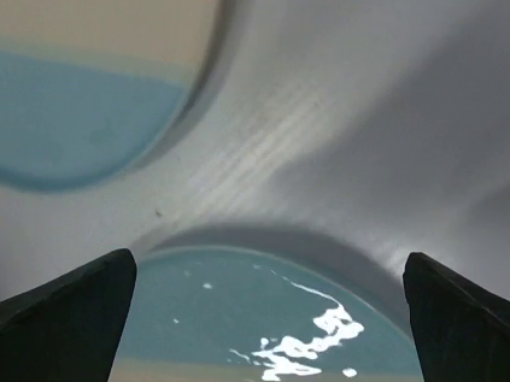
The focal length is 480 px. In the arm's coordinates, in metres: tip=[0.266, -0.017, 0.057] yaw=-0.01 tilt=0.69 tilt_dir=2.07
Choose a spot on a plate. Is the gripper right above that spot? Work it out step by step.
Plate: pixel (51, 39)
Going straight down, the gripper lands at: (311, 224)
Offset right in the picture ≈ -0.114 m
Offset up in the picture ≈ 0.071 m
Picture right, in the arm's axes = (cos(yaw), sin(yaw)) = (cos(-0.01), sin(-0.01)) = (1.000, -0.010)
Picture up, in the arm's axes = (-sin(yaw), cos(yaw)) = (0.010, 1.000)
Move = offset right × picture right + offset up × picture up = -0.114 × (1.000, -0.010) + 0.071 × (0.010, 1.000) = (-0.113, 0.072) m
Target = tip + move = (0.266, -0.017) + (-0.113, 0.072) = (0.153, 0.055) m
Length of the move = √((-0.113)² + 0.072²) = 0.134 m
Lined up (within 0.02 m)? 0.134 ≥ 0.02, so no
